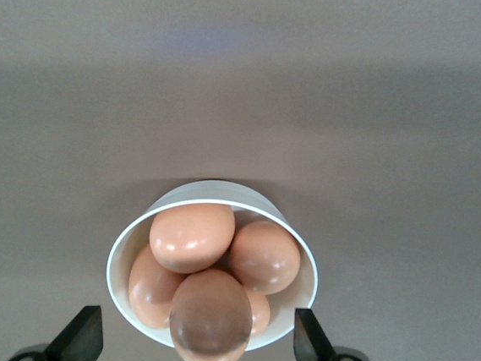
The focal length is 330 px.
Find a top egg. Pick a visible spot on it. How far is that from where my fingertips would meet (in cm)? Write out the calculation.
Where the fingertips would meet: at (201, 314), depth ≈ 16.4 cm
Top egg: at (210, 317), depth ≈ 15.2 cm
Forward = object depth − fingertip depth = 15.2 − 16.4 = -1.2 cm
Right of the fingertips ≈ 0.5 cm
Down from the fingertips ≈ -0.3 cm
Distance = √(forward² + right² + down²) = √((-1.2)² + 0.5² + (-0.3)²) = 1.3 cm
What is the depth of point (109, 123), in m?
0.187
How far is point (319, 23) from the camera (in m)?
0.159
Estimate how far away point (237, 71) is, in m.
0.171
